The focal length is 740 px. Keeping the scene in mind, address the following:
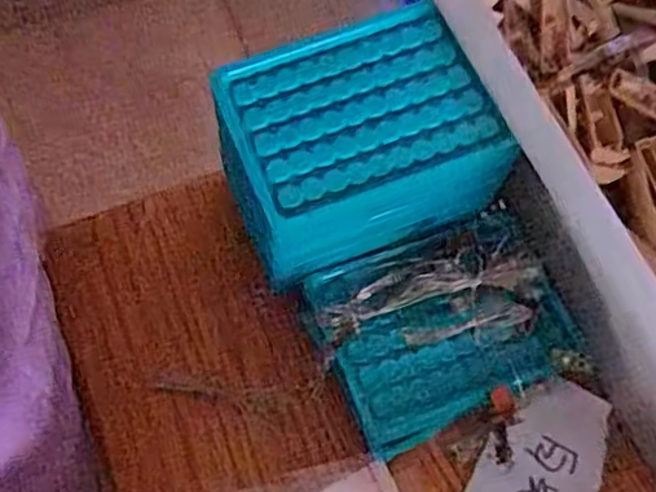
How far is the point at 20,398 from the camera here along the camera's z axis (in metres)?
0.293

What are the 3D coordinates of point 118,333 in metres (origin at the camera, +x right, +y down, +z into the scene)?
(-0.118, 0.049, 0.412)

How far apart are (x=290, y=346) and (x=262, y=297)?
31 millimetres

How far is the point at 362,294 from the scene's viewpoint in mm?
400

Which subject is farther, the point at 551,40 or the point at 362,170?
the point at 551,40

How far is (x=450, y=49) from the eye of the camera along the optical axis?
382 millimetres

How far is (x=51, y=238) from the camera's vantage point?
43.0 centimetres

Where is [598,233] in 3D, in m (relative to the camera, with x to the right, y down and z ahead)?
(0.135, -0.006, 0.381)

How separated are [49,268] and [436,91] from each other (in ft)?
0.780

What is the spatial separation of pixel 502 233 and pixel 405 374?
0.090 meters

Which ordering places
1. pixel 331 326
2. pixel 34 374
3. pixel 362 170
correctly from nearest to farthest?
pixel 34 374
pixel 362 170
pixel 331 326

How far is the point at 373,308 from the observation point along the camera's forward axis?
39.9 centimetres

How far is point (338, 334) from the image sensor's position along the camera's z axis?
39.2cm

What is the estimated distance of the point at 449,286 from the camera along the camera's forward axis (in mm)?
399

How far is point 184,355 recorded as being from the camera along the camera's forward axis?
40.8 cm

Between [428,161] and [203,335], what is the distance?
15.6 cm

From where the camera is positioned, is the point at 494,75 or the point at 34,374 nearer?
the point at 34,374

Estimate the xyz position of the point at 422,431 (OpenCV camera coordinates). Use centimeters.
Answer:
(4.9, 9.7, 39.1)

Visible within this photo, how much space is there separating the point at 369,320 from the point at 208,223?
107mm

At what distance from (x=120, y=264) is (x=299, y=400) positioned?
13.0cm

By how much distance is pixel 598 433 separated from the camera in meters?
0.407

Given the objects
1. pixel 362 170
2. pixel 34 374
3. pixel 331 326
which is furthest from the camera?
pixel 331 326

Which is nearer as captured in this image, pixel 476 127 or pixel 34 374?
pixel 34 374
